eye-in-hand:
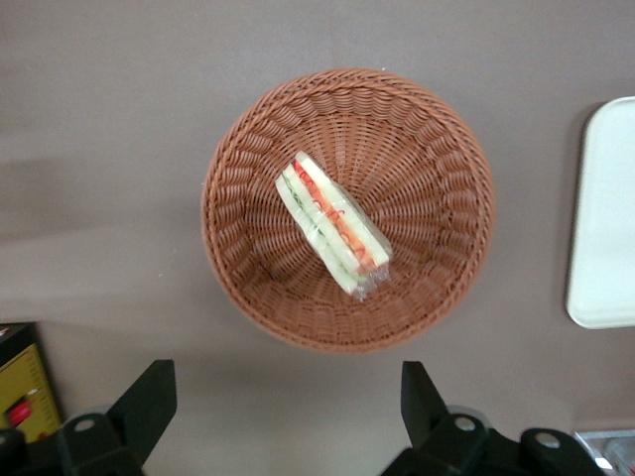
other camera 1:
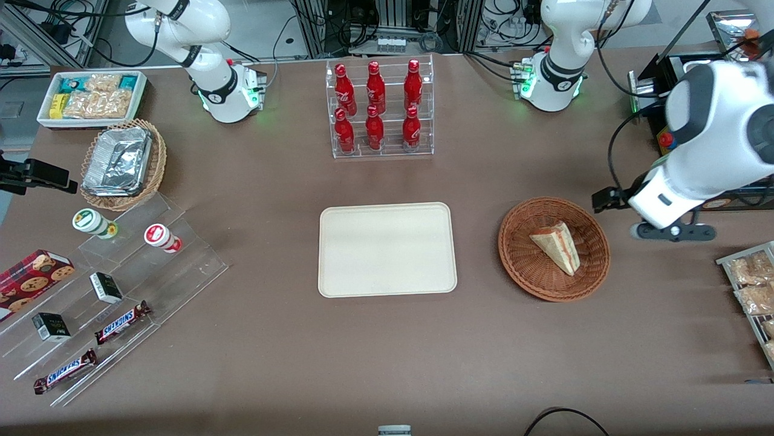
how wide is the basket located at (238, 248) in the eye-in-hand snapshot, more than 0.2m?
yes

